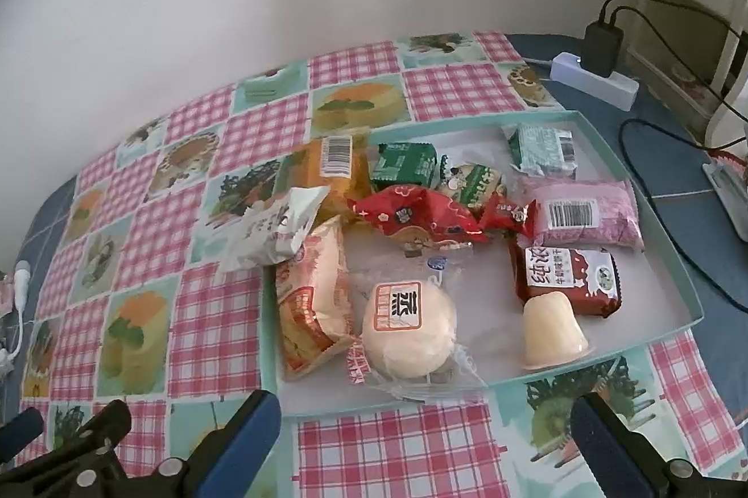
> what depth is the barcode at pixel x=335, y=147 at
Roughly 258 millimeters
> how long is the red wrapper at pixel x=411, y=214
Roughly 79 millimeters
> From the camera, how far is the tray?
Roughly 220 millimeters
